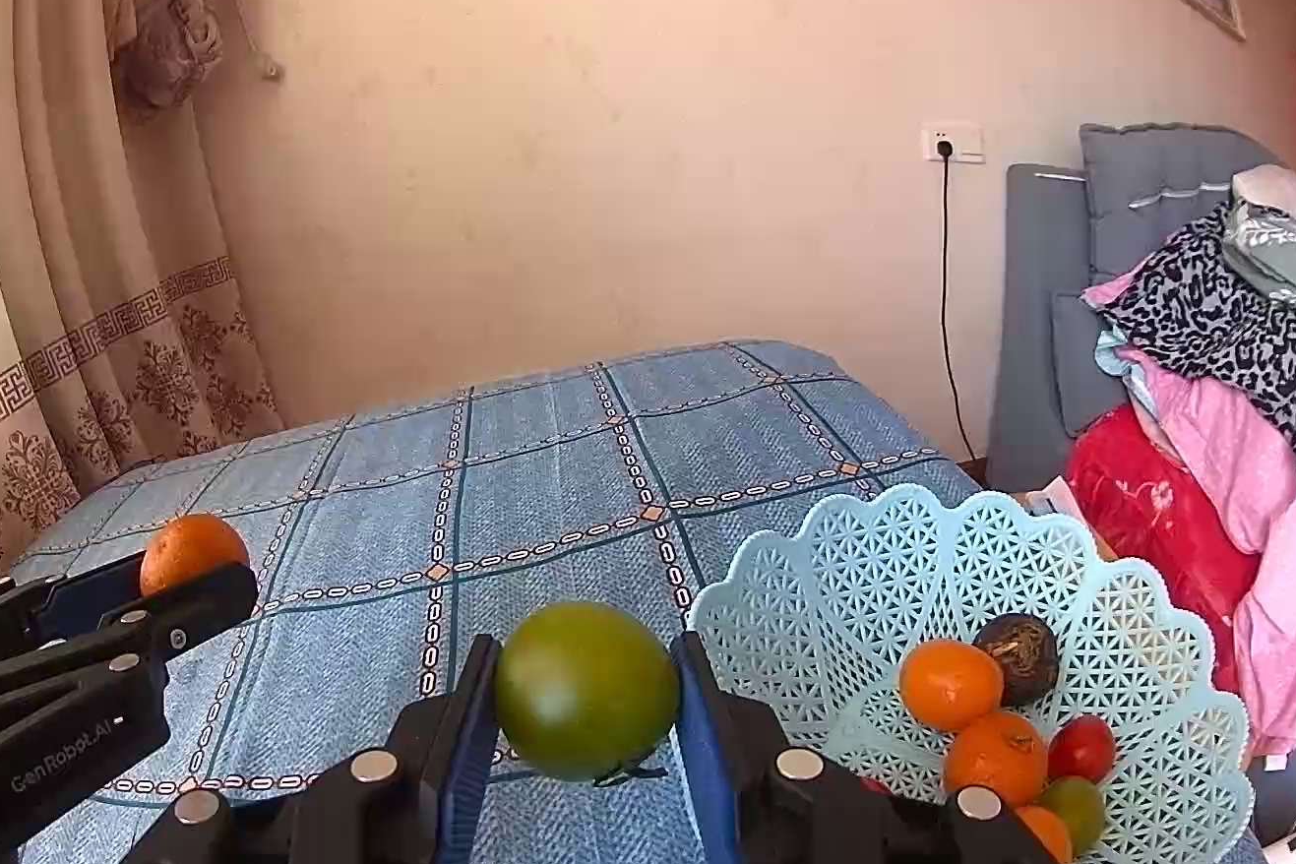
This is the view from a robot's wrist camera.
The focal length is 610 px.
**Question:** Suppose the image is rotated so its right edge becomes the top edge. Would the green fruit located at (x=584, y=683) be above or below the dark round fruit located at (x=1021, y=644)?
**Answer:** below

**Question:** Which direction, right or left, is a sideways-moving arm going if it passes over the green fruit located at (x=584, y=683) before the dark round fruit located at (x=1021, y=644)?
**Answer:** right

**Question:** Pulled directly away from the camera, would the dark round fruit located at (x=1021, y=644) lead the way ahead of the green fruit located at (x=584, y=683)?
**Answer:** yes

